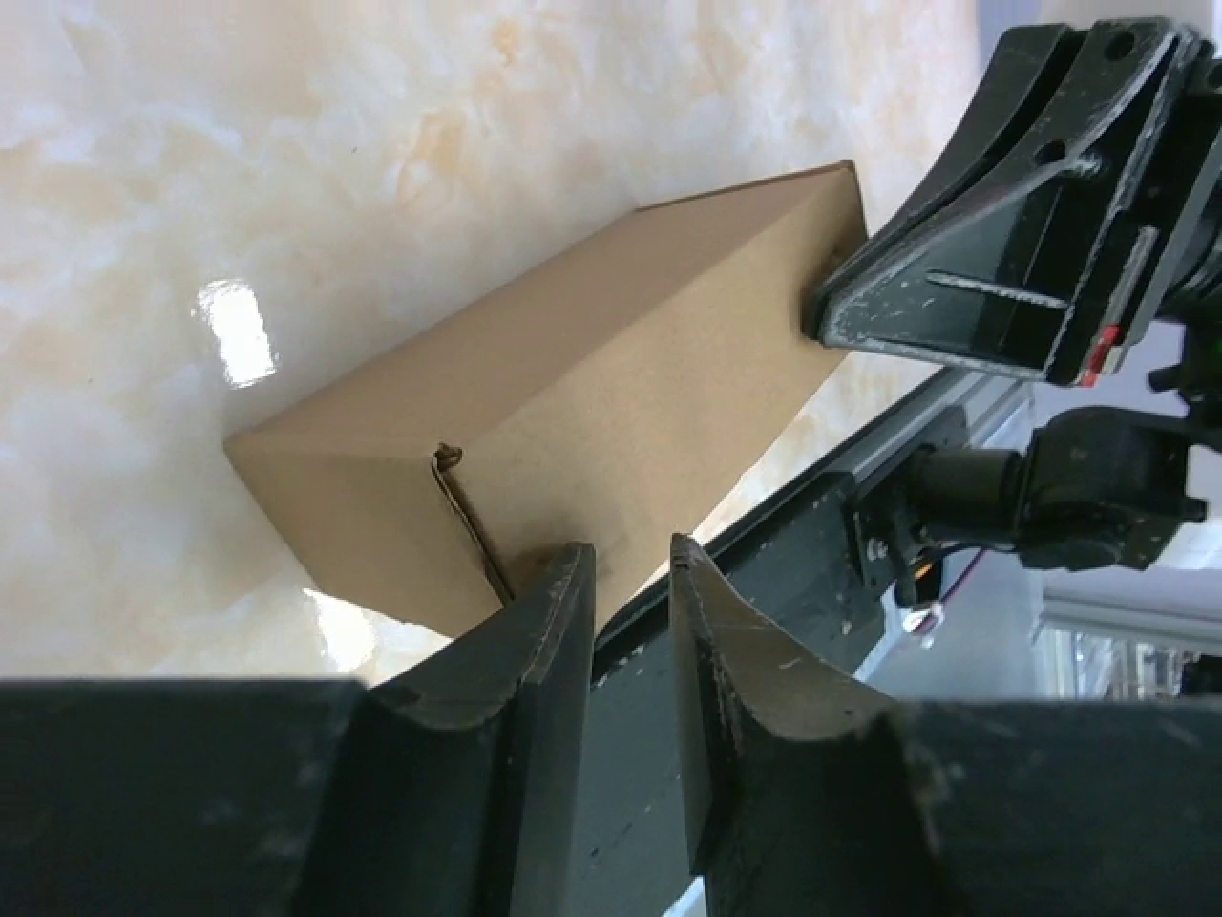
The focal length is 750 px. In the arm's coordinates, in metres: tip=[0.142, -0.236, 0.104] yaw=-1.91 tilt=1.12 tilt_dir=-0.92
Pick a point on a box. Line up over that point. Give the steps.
Box: at (600, 400)
Where the gripper would land: (602, 552)
Error right in the image: about -0.001 m
Error up in the image: about 0.031 m
Image right, in the arm's axes = (cos(yaw), sin(yaw)) = (cos(-1.91), sin(-1.91)) = (-0.333, -0.943)
Image up, in the arm's axes = (-sin(yaw), cos(yaw)) = (0.943, -0.333)
Move = error right * image right + error up * image up = -0.001 * (-0.333, -0.943) + 0.031 * (0.943, -0.333) = (0.030, -0.009) m
Goal = tip + move = (0.142, -0.236) + (0.030, -0.009) = (0.172, -0.245) m
Distance to move = sqrt(0.030^2 + (-0.009)^2) = 0.031 m
Lined up to begin with (within 0.02 m)? 0.031 >= 0.02, so no
